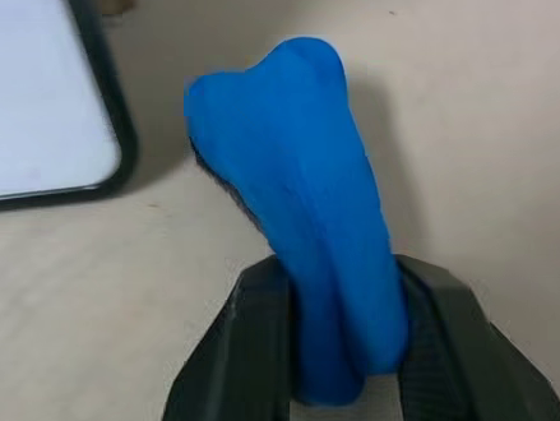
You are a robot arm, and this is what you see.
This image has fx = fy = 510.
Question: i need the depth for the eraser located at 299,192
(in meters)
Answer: Approximately 0.089 meters.

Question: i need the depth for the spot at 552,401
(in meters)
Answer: Approximately 0.064 meters.

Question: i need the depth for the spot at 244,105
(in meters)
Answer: Approximately 0.098 meters.

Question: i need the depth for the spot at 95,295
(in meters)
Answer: Approximately 0.103 meters.

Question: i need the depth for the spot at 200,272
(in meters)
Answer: Approximately 0.106 meters.

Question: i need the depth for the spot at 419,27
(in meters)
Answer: Approximately 0.141 meters.

